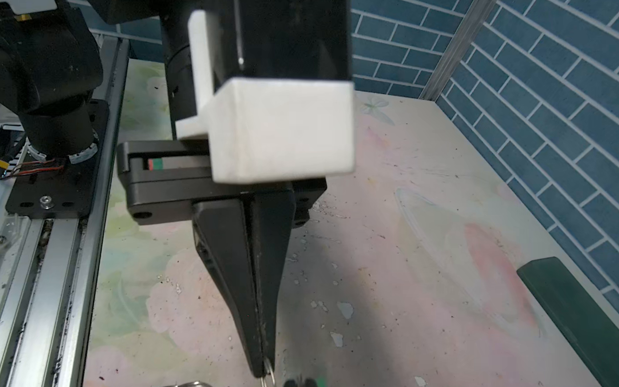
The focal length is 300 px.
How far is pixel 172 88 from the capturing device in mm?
157

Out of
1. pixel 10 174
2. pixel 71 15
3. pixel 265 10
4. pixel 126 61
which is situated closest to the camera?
pixel 265 10

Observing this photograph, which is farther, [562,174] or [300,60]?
[562,174]

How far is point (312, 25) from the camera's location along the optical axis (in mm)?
68

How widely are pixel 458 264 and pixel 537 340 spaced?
0.413 feet

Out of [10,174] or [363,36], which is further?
[363,36]

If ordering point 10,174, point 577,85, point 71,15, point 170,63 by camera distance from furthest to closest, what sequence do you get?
point 577,85 > point 10,174 > point 71,15 > point 170,63

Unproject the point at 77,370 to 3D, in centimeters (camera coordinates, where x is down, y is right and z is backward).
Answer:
(13.7, -19.2, -22.8)

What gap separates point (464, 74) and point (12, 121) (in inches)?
34.70

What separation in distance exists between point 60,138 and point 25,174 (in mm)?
49

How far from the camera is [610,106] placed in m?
0.53

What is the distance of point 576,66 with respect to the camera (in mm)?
581

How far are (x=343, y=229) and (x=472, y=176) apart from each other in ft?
1.16

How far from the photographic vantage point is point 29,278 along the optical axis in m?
0.26

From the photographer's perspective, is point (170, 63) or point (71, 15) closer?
point (170, 63)

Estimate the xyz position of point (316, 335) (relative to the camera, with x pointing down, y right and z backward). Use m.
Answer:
(0.139, 0.007, -0.301)

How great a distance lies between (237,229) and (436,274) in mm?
369

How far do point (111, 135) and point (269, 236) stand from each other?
0.39m

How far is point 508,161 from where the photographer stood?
2.235ft

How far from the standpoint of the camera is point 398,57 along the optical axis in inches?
30.62

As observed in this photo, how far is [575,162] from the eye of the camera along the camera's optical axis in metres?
0.57

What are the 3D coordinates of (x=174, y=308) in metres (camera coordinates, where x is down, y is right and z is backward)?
(0.105, -0.131, -0.276)

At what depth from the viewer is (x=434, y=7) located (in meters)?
0.72
